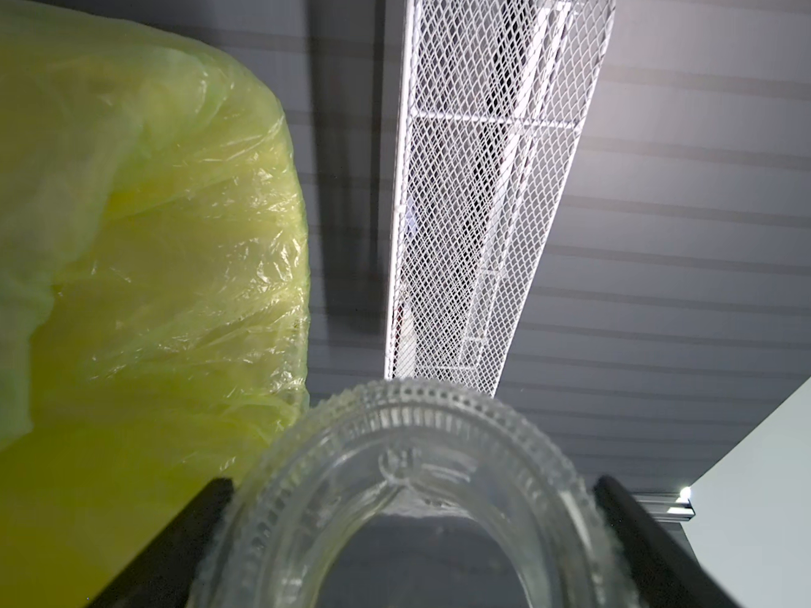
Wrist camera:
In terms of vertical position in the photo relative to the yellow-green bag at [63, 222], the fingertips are further down.
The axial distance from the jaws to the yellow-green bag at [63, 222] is 1.2 centimetres.
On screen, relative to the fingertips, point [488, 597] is lower.
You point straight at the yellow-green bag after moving 6.7 centimetres to the left and 5.9 centimetres up.
